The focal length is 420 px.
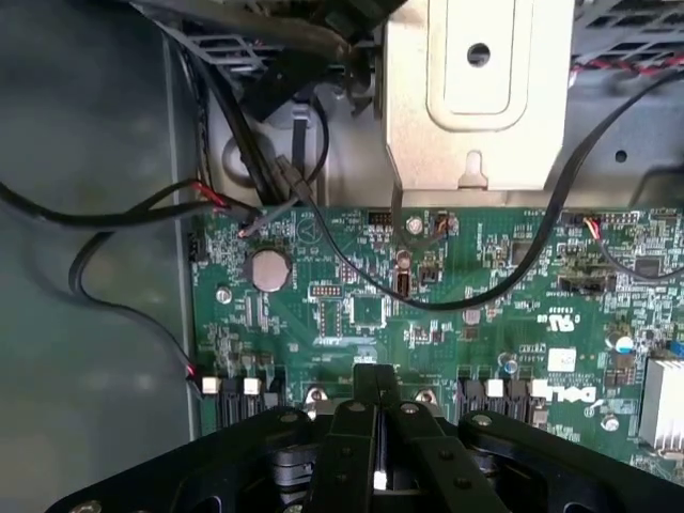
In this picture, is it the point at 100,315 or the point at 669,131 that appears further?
the point at 669,131

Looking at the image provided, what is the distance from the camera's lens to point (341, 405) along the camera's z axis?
111 mm

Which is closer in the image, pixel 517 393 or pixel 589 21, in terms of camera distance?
pixel 589 21

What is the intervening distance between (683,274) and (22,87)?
26.8 cm

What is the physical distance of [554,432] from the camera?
21.6 cm

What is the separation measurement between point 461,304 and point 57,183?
0.165 meters

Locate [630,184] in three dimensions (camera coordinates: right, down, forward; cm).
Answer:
(14.4, -3.8, 20.7)

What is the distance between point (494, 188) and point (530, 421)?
5.85 inches

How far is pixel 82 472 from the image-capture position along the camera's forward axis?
13.6cm

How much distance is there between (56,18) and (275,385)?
16.8 cm

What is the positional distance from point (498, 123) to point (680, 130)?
152mm

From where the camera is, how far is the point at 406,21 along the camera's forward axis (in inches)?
4.39

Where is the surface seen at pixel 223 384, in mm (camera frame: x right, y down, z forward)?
(-57, 59, 203)

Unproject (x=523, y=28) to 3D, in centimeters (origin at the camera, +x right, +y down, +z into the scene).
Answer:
(4.8, -6.1, 11.0)

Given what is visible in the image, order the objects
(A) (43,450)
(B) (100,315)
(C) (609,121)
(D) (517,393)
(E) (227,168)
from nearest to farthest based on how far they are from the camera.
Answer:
(A) (43,450) → (B) (100,315) → (C) (609,121) → (D) (517,393) → (E) (227,168)

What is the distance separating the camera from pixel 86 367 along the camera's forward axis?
13.7cm

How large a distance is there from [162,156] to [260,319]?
0.090 meters

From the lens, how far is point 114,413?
6.06 inches

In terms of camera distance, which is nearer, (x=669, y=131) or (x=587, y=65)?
(x=587, y=65)

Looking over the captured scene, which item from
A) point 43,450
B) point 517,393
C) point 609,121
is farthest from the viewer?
point 517,393

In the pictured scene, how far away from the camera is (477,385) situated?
0.642 ft

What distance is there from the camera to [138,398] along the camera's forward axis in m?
0.170

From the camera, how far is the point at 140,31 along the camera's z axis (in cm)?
17.0
